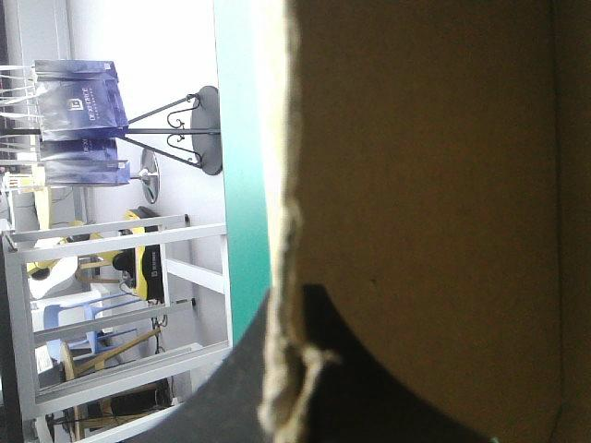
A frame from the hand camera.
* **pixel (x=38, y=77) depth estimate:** 2921 mm
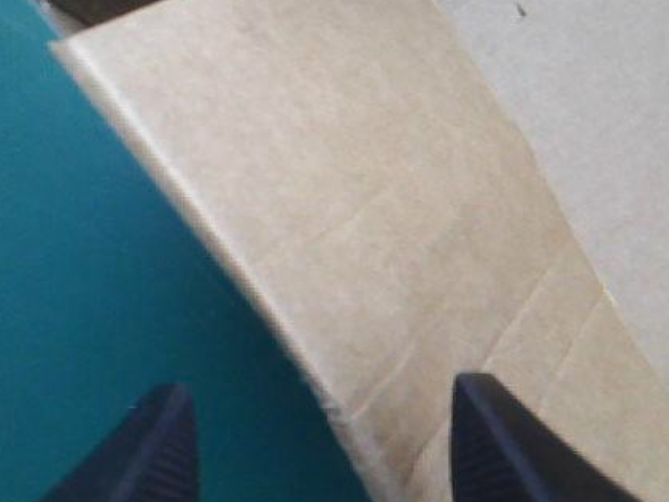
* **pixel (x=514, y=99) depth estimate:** 228 mm
